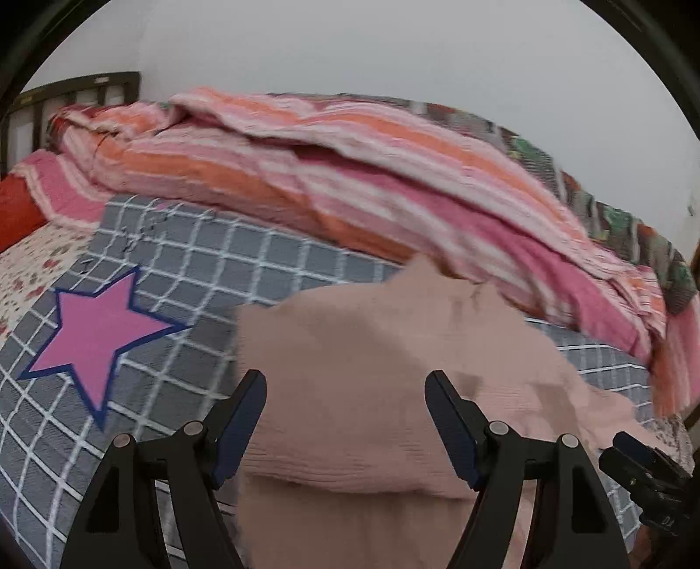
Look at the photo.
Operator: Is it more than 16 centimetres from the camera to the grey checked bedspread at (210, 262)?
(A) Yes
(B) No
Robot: A
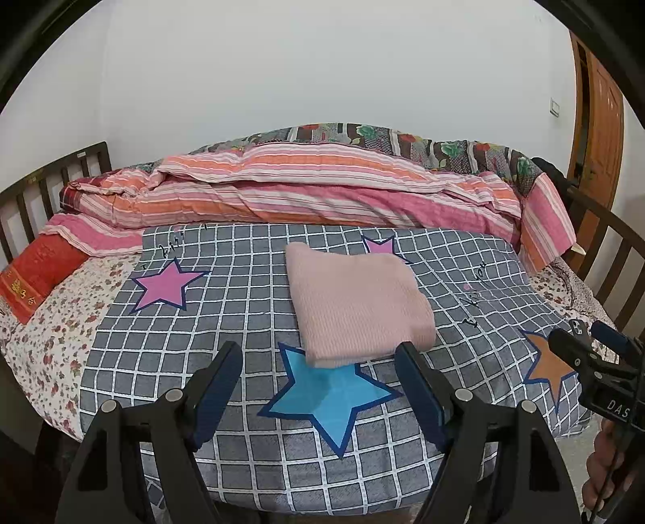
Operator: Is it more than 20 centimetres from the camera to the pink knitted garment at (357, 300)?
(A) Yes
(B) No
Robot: A
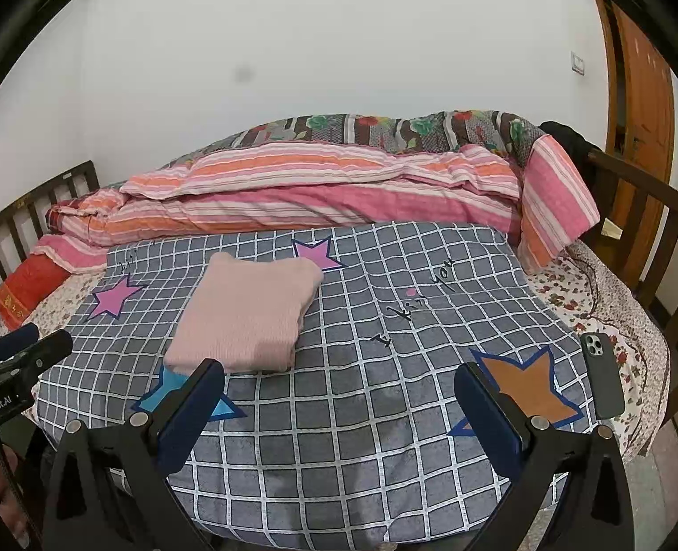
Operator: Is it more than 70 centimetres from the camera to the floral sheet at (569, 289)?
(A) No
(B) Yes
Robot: A
